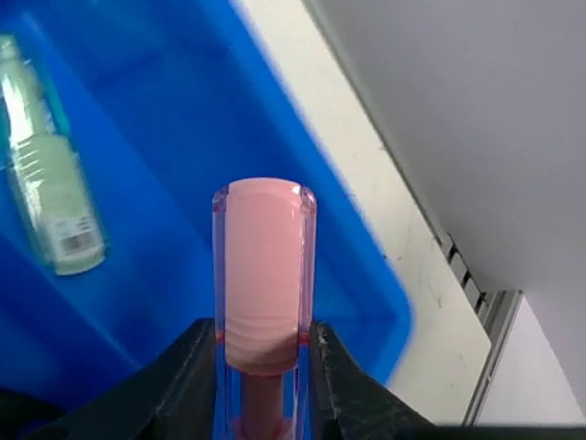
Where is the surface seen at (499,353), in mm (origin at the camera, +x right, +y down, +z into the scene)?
(171, 110, 449)

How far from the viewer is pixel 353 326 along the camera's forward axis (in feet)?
0.739

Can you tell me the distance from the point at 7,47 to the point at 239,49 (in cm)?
8.2

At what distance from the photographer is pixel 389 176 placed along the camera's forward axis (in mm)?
369

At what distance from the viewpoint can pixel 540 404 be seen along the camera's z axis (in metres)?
0.496

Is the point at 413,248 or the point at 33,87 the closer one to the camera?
the point at 33,87

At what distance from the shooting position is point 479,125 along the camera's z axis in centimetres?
40.0

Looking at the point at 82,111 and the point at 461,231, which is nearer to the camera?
the point at 82,111

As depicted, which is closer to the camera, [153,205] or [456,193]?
[153,205]

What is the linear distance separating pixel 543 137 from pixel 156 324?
294mm

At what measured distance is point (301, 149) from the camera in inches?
7.45

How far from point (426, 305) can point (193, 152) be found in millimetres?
230

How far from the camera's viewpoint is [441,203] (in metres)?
0.456

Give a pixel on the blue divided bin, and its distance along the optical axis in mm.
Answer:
(336, 196), 199 mm

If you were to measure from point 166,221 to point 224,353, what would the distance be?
111 mm

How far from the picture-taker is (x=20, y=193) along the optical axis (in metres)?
0.189

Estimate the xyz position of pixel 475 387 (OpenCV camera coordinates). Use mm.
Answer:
(143, 131, 422)

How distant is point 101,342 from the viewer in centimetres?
15.8
